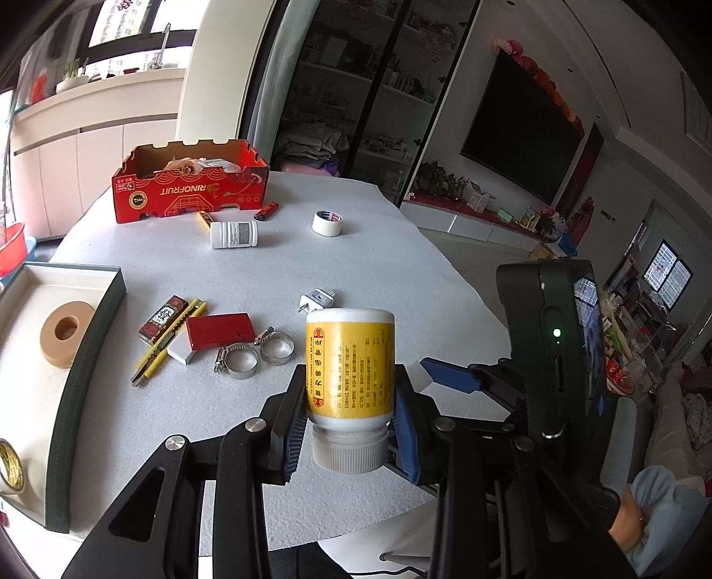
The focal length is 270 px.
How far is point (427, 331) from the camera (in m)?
0.364
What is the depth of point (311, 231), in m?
0.475
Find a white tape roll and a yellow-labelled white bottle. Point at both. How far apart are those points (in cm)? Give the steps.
White tape roll: at (327, 222), depth ≈ 45.7 cm
Yellow-labelled white bottle: at (349, 344), depth ≈ 9.3 cm
Gap in the image plane ≈ 16.0 cm
Depth gap = 45.7 - 9.3 = 36.4 cm
Total distance = √(gap in the image plane² + depth gap²) = √(16.0² + 36.4²) = 39.8 cm
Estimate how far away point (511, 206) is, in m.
2.446
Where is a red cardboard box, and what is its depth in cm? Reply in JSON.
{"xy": [147, 189], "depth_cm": 33.4}
